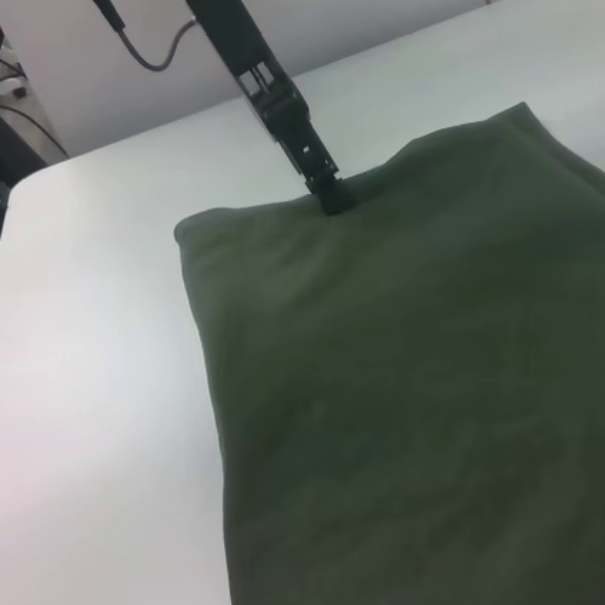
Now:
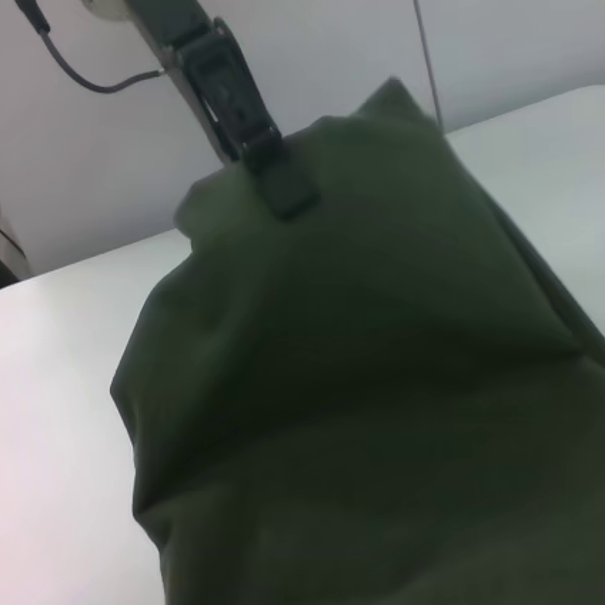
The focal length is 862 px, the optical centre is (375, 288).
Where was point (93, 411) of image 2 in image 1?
[133, 290]
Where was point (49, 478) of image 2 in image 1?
[91, 354]
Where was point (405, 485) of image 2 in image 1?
[452, 361]
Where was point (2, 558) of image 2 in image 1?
[48, 430]
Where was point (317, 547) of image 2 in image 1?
[362, 420]
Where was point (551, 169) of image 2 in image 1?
out of view
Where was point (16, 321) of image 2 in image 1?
[52, 203]
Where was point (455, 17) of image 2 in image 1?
out of view
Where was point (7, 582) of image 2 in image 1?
[54, 452]
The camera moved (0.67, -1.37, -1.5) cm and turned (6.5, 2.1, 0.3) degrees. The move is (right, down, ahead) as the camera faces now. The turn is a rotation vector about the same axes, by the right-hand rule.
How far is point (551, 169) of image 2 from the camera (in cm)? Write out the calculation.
Match in image 1: out of view, so can't triangulate
Depth ≈ 67.5 cm
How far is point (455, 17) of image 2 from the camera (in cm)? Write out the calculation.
Match in image 1: out of view, so can't triangulate
Depth ≈ 78.3 cm
